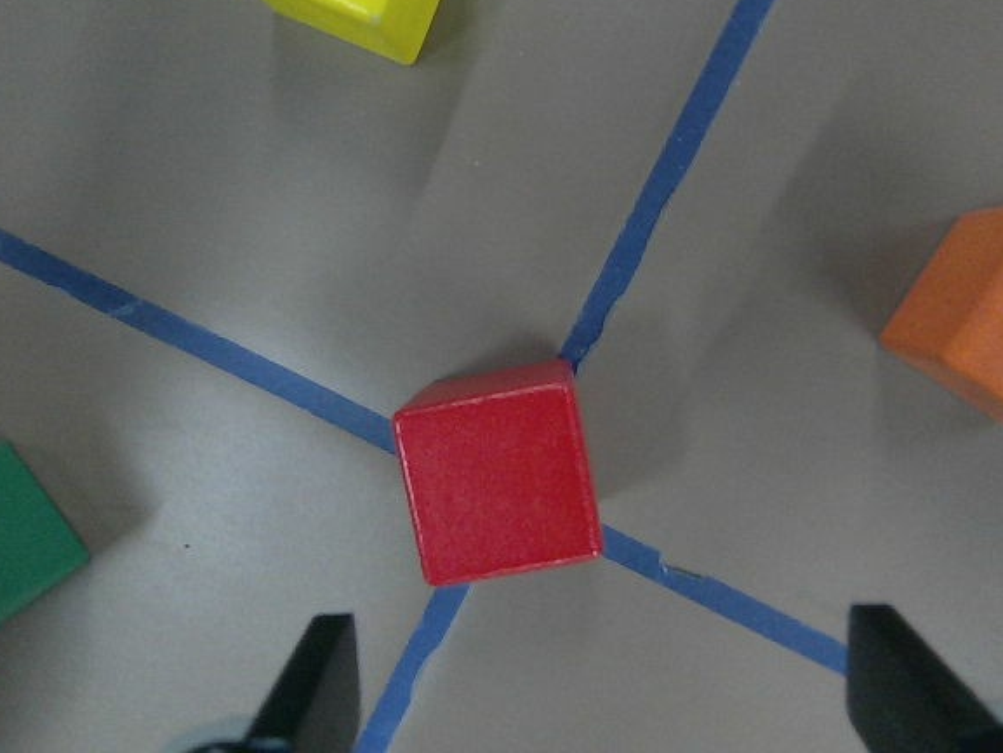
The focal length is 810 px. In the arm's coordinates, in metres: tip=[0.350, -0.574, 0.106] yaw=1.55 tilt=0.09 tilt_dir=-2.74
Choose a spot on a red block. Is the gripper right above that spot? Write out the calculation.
Red block: pixel (492, 456)
Spot straight below the gripper: (590, 548)
Error right in the image ≈ -0.026 m
Error up in the image ≈ 0.025 m
Image right, in the arm's axes = (cos(yaw), sin(yaw)) = (cos(1.55), sin(1.55)) = (0.021, 1.000)
Image up, in the arm's axes = (-sin(yaw), cos(yaw)) = (-1.000, 0.021)
Move = error right * image right + error up * image up = -0.026 * (0.021, 1.000) + 0.025 * (-1.000, 0.021) = (-0.026, -0.025) m
Target = tip + move = (0.350, -0.574) + (-0.026, -0.025) = (0.324, -0.599) m
Length of the move = sqrt((-0.026)^2 + (-0.025)^2) = 0.036 m
Lined up (within 0.02 m)? 0.036 >= 0.02, so no
